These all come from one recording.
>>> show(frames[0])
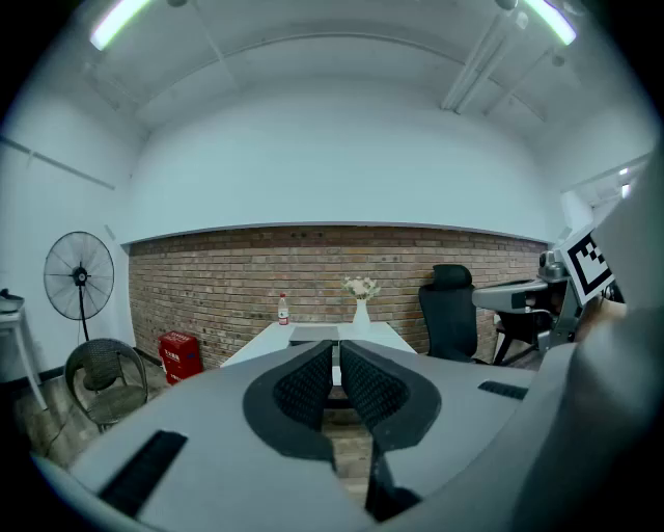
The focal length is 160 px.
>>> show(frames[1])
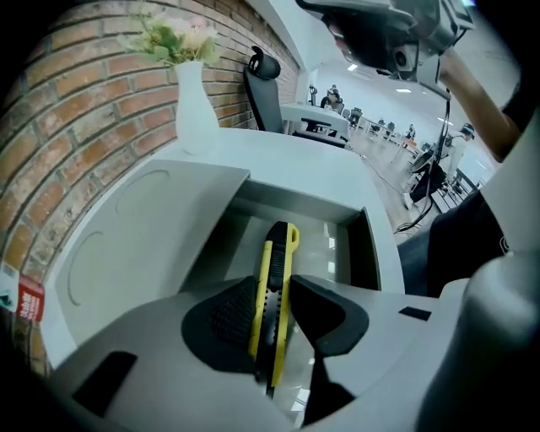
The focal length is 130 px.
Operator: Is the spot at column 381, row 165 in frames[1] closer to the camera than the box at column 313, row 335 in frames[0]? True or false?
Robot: false
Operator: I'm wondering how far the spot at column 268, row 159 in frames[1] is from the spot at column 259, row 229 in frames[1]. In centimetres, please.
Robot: 16.9
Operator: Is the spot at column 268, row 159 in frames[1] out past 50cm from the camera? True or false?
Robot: false
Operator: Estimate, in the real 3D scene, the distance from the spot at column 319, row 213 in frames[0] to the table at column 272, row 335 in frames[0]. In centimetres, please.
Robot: 75.0
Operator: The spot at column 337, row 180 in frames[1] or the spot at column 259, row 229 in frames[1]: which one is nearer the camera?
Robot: spot at column 259, row 229 in frames[1]
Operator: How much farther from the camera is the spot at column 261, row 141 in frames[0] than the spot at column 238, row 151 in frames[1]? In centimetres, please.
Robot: 66.7
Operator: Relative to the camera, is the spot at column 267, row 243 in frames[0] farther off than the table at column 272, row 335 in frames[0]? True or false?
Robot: true
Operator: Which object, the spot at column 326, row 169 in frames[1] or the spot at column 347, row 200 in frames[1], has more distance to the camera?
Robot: spot at column 326, row 169 in frames[1]
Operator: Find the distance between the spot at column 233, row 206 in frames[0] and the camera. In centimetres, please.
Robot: 93.0
